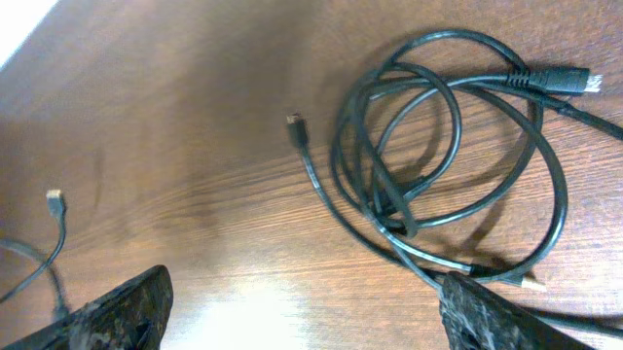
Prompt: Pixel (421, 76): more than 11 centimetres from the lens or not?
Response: yes

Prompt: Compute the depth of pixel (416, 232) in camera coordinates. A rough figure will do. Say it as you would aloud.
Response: twenty-one centimetres

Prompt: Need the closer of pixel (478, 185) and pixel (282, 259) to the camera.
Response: pixel (478, 185)

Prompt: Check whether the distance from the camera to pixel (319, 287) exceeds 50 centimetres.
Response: no

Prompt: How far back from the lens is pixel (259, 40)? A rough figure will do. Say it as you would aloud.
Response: thirty centimetres

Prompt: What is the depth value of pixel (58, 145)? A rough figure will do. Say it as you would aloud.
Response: fifty-four centimetres

